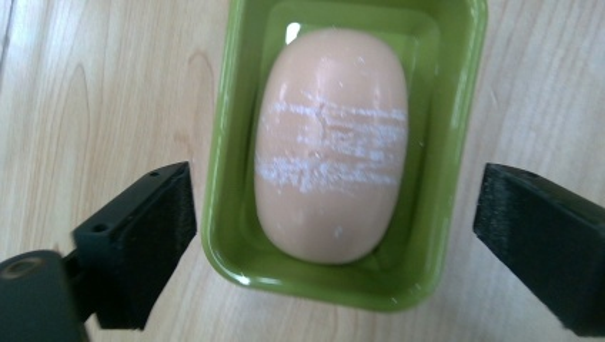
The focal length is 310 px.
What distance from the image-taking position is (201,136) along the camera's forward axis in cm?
15.3

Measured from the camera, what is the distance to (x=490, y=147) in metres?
0.140

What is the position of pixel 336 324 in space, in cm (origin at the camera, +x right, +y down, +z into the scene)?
(1.7, 7.6, 15.2)

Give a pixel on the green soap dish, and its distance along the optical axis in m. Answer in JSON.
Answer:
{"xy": [229, 177], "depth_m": 0.119}

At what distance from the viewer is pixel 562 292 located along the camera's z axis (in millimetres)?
68

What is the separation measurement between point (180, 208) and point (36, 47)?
148 mm

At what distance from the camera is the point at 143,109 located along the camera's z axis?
155mm

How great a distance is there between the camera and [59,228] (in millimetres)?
163

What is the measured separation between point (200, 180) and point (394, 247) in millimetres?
97

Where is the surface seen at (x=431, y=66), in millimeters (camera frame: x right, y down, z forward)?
(51, -41, 121)

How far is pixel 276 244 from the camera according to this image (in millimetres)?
125

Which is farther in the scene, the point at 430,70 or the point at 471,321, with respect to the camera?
the point at 471,321

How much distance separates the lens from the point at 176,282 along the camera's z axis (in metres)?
0.160

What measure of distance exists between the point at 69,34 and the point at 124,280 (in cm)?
15.6

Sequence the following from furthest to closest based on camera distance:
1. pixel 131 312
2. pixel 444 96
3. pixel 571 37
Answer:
pixel 571 37 → pixel 444 96 → pixel 131 312

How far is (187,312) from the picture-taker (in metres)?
0.160

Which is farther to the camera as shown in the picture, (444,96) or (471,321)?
(471,321)

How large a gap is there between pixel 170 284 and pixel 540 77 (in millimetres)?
202
